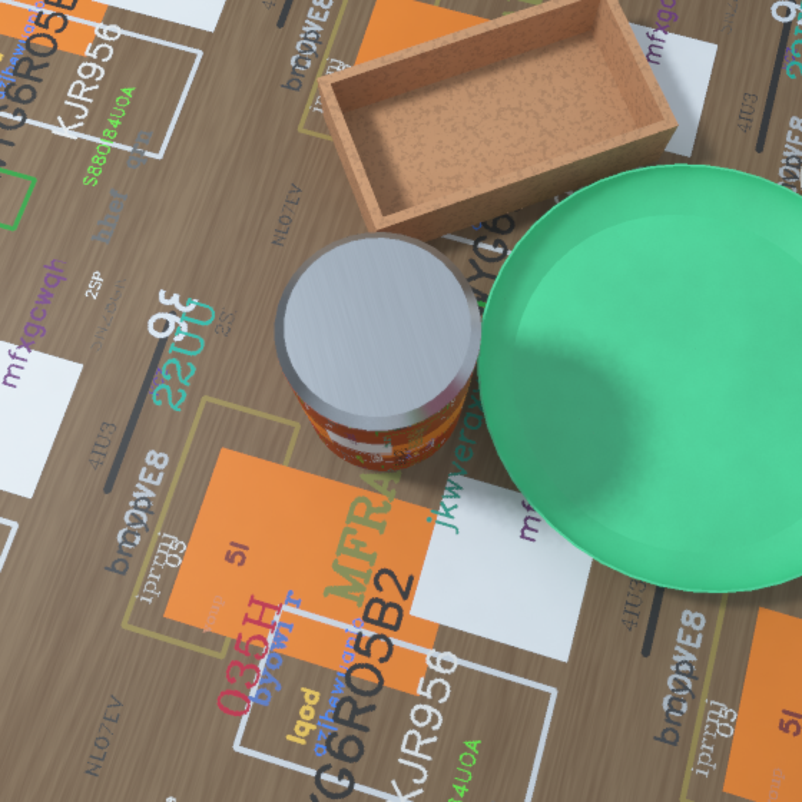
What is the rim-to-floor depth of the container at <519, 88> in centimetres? 2.9 centimeters
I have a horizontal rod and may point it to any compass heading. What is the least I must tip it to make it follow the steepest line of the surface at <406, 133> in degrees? 0°
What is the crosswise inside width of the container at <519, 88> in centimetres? 7.3 centimeters
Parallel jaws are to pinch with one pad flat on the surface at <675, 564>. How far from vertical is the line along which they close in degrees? 35°
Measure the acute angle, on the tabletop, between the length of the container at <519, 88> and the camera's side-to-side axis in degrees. 20°
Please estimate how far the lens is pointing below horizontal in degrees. 77°
